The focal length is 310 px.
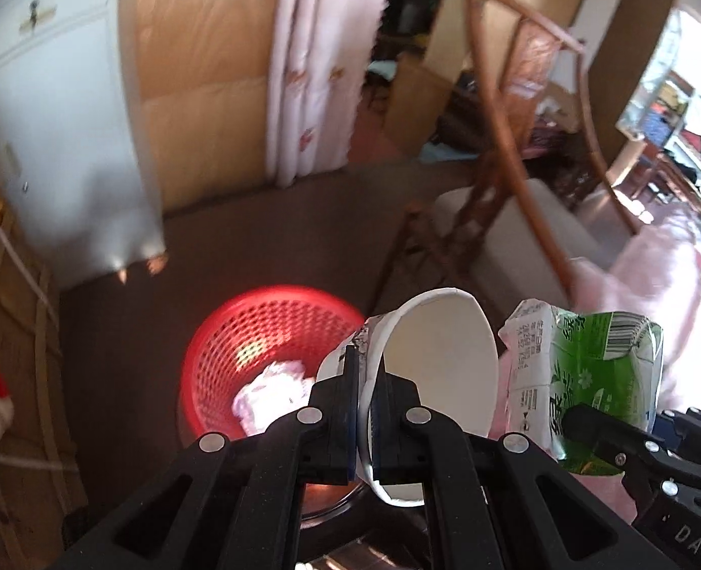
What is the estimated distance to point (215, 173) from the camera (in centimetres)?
124.5

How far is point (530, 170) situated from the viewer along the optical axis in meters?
1.74

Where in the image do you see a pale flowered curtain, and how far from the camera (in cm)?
(324, 68), 108.6 cm

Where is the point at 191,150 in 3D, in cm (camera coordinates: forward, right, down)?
(108.9, -66.9, -54.9)

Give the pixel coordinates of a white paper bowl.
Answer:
(440, 362)

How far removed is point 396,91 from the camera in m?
1.85

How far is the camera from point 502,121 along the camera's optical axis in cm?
40.3

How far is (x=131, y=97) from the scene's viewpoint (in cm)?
60.0

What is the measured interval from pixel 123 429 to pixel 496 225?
1.05 metres

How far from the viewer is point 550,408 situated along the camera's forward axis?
11.0cm

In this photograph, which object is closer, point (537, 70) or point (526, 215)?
point (526, 215)

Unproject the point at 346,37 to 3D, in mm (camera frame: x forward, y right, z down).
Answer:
(1017, -30, -1043)

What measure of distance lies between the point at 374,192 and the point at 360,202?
120 millimetres

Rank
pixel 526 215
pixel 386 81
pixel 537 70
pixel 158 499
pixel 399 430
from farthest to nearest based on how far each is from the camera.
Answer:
pixel 386 81 > pixel 537 70 > pixel 526 215 > pixel 399 430 > pixel 158 499

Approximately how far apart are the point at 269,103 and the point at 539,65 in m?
1.03

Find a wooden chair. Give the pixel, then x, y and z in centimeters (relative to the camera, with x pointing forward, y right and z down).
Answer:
[510, 164], at (41.1, 24.7, -18.5)

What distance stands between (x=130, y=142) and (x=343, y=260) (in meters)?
0.83

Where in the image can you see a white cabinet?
(55,119)

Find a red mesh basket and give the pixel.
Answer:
(262, 336)

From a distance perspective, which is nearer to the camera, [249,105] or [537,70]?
[537,70]

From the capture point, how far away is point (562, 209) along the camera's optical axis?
698 millimetres

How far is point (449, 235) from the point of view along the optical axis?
593 mm
